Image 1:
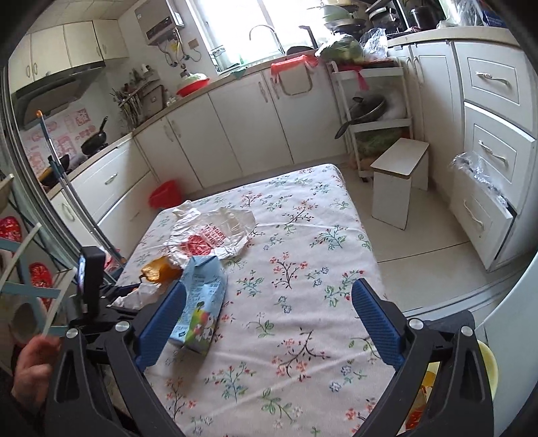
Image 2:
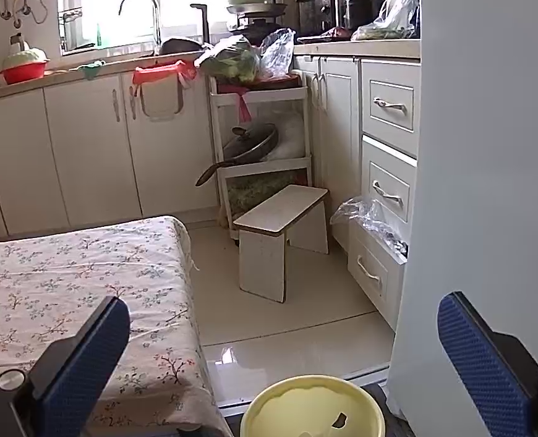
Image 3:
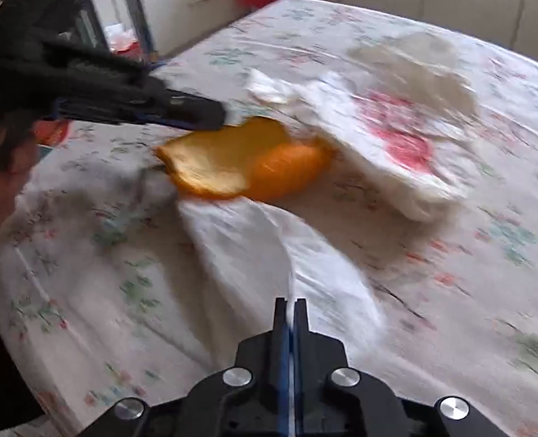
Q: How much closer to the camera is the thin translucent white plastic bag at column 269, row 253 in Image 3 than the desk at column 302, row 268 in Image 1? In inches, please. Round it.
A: 4 inches.
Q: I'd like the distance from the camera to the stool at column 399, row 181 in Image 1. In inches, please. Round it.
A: Approximately 25 inches.
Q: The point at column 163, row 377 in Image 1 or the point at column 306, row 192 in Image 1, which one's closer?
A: The point at column 163, row 377 in Image 1.
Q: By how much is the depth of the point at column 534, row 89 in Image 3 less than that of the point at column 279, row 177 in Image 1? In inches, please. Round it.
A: 8 inches.
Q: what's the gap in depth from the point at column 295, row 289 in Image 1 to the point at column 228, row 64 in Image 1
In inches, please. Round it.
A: Approximately 45 inches.
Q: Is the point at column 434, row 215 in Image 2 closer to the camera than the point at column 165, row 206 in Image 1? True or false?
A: True.
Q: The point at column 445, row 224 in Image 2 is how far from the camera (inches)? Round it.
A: Approximately 19 inches.
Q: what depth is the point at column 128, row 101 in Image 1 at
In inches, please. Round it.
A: Approximately 55 inches.
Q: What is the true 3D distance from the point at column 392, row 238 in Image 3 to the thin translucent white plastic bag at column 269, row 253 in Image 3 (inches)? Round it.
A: Approximately 3 inches.
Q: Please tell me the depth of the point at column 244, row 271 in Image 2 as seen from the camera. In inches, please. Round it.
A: Approximately 50 inches.
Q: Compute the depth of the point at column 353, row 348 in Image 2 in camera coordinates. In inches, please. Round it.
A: Approximately 39 inches.
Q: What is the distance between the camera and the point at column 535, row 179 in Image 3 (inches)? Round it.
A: Approximately 7 inches.
